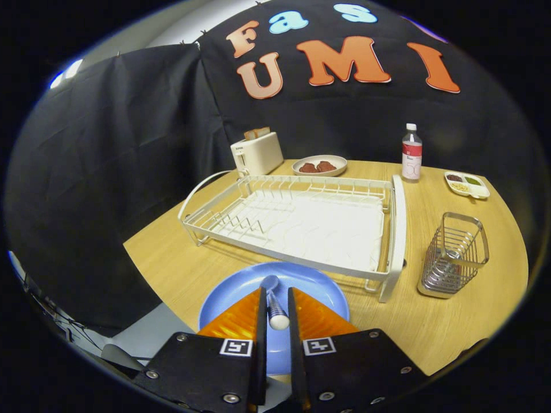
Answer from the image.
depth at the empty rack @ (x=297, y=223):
0.382 m.
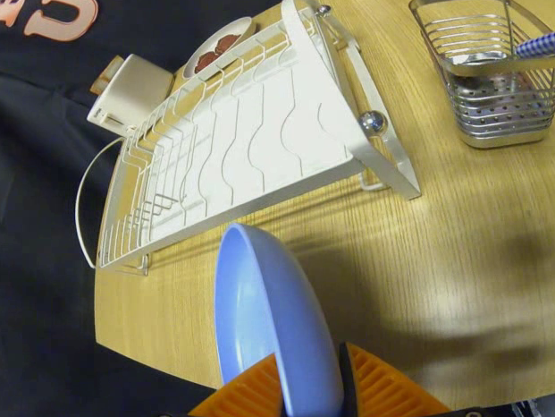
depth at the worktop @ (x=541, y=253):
0.120 m.
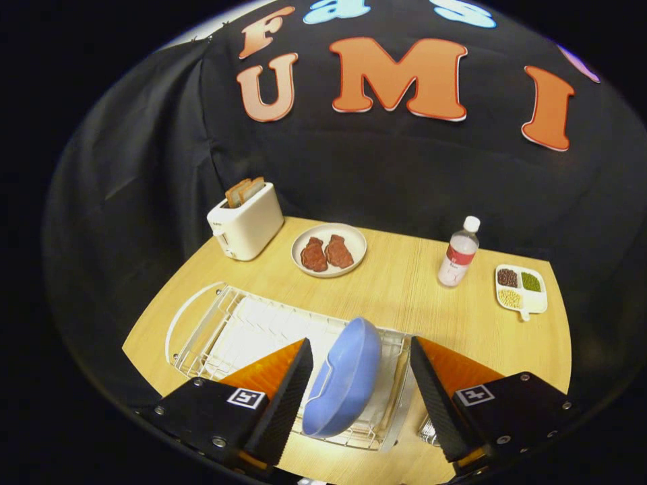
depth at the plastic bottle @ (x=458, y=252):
0.355 m.
